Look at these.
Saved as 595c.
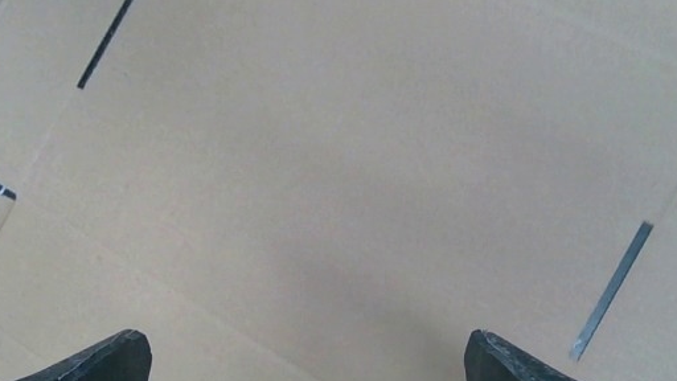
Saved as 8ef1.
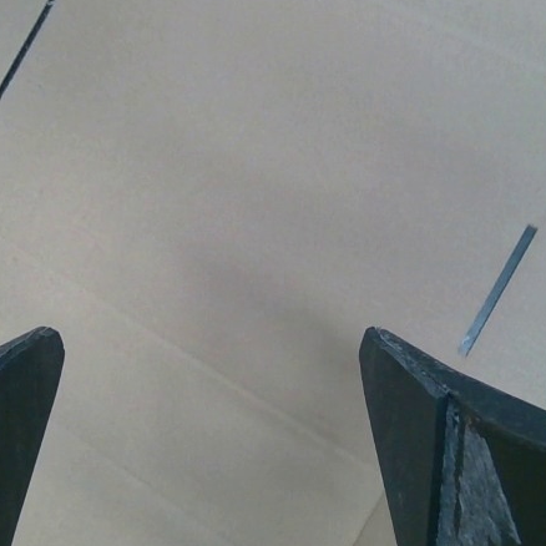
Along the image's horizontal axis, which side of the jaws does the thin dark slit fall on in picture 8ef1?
right
